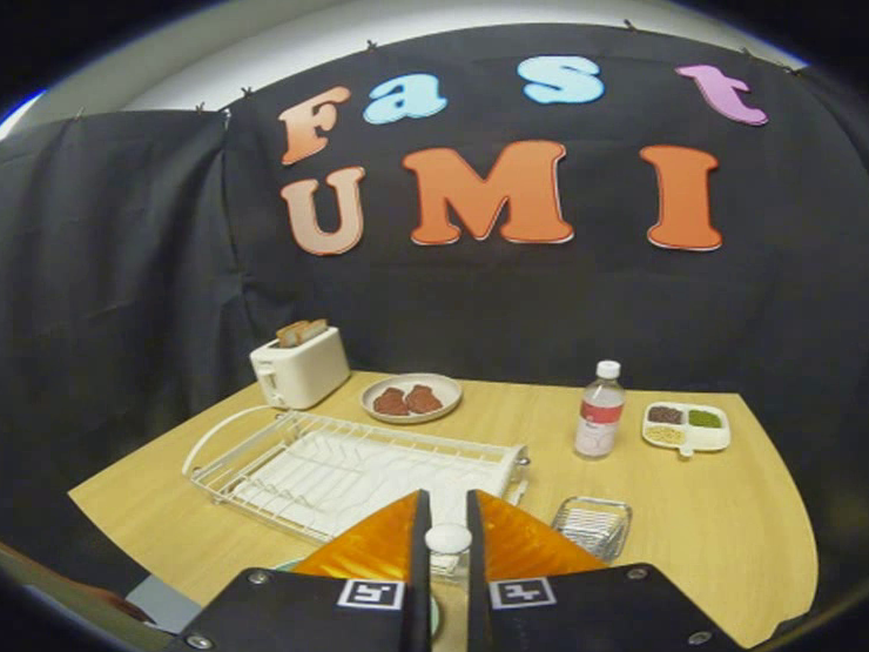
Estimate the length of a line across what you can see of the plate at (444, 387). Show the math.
Real size ≈ 20.6 cm
Edge pixels: (361, 398), (460, 398)
Size in pixels = 460 - 361 = 99 px
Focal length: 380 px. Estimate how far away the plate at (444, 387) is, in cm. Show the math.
Distance = focal length · real size / size in pixels = 380 · 20.6 / 99 = 79.1 cm
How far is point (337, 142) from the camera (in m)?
0.78
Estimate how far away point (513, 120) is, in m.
0.61
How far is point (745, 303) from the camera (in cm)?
58.5
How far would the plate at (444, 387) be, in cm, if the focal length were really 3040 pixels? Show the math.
Distance = focal length · real size / size in pixels = 3040 · 20.6 / 99 = 632.6 cm
